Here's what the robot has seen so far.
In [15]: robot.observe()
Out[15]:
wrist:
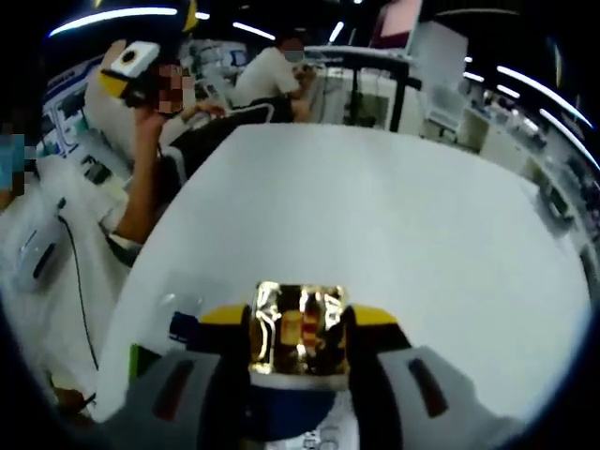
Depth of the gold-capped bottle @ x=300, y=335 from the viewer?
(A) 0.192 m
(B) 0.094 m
(B)
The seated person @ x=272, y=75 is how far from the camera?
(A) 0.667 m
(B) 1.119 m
(B)
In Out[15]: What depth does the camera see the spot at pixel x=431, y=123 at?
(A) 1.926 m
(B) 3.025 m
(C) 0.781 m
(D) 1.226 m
(A)
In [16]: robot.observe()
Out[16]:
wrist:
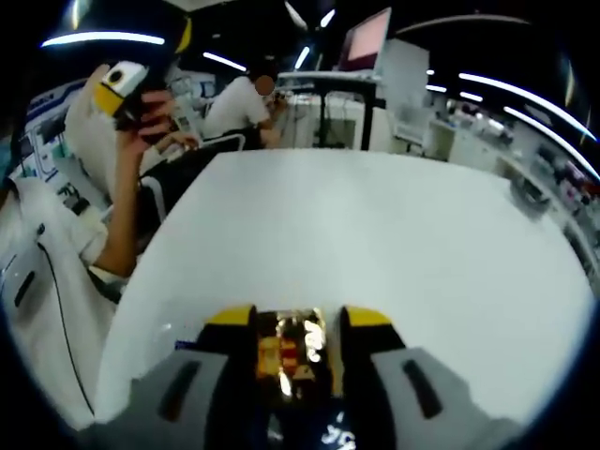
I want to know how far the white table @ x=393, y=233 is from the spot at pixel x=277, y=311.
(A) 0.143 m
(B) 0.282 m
(A)
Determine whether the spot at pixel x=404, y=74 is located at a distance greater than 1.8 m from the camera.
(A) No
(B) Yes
(B)
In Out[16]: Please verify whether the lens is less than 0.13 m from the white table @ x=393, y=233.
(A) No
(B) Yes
(A)
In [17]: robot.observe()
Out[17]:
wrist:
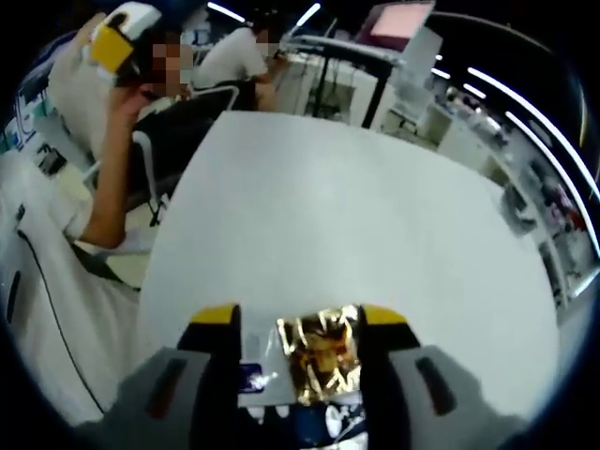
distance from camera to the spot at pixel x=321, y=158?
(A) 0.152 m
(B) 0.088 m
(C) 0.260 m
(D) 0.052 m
(C)
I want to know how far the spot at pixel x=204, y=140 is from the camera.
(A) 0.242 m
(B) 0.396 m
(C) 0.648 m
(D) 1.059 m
(A)
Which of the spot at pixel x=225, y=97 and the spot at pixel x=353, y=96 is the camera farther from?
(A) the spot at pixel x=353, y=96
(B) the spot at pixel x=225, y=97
(A)
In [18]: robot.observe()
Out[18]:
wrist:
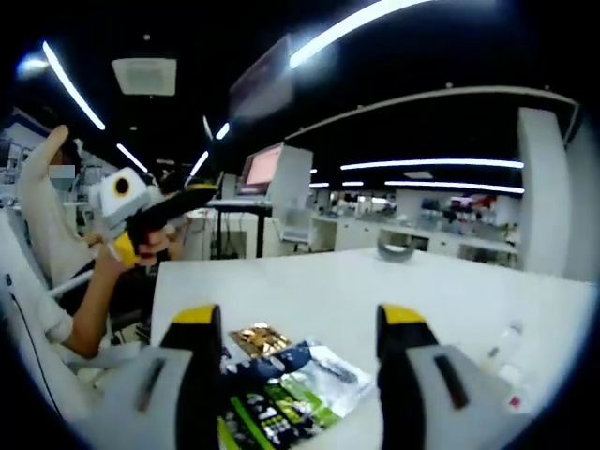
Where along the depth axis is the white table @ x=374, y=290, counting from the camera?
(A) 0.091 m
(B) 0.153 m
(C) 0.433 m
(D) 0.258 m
(C)
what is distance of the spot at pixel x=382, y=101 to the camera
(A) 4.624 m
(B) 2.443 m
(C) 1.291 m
(B)
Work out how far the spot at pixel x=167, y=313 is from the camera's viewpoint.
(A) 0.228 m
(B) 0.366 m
(A)
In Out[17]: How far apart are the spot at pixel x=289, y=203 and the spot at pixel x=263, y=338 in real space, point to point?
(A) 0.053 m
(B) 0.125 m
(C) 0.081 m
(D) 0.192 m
(B)
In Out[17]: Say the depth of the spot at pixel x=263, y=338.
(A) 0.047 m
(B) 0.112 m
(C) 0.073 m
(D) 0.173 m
(B)
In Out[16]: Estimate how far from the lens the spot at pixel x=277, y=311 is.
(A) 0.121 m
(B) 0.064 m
(A)
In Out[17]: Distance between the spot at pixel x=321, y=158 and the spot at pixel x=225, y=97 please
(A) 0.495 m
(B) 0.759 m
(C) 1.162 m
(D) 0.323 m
(C)
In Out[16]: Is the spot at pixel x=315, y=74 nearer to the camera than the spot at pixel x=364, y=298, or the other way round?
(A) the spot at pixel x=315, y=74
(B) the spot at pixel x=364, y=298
(B)
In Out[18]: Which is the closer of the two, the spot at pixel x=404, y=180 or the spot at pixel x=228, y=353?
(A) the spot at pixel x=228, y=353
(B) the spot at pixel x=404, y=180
(A)
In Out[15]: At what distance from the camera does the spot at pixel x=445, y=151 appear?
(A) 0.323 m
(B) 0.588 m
(A)
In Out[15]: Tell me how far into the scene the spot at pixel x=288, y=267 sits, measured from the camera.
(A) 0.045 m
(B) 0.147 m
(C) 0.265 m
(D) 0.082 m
(B)
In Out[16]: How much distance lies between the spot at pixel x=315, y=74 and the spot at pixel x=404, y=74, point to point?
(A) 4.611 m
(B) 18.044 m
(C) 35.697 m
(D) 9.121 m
(A)
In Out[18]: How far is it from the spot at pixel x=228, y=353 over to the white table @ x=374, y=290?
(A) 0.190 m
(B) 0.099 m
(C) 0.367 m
(C)
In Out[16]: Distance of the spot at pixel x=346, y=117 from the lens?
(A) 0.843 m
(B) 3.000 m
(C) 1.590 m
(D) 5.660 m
(C)
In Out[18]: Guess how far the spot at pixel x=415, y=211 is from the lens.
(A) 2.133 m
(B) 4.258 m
(B)
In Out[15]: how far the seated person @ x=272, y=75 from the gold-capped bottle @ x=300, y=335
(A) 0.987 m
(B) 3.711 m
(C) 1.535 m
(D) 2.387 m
(C)
